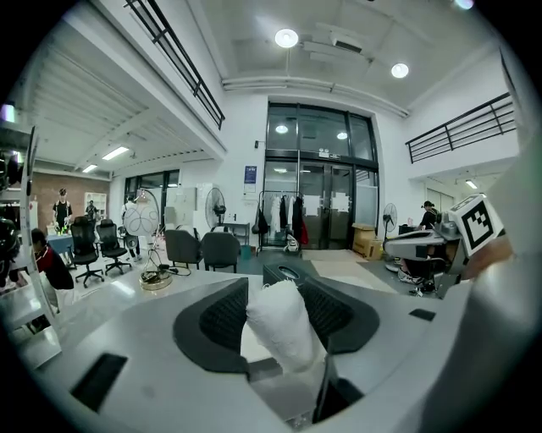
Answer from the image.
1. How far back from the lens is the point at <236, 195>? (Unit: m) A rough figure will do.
The range from the camera to the point at <236, 195> is 3.07 meters.
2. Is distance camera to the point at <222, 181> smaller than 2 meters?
No
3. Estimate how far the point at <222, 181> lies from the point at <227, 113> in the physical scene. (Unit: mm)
The distance separating the point at <227, 113> and the point at <222, 181> is roughly 2024 millimeters.
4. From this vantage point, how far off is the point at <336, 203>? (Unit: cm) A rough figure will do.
The point at <336, 203> lies at roughly 335 centimeters from the camera.
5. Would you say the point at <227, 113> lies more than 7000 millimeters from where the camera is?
No
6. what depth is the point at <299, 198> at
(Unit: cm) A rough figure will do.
The z-distance from the camera to the point at <299, 198> is 287 centimeters.
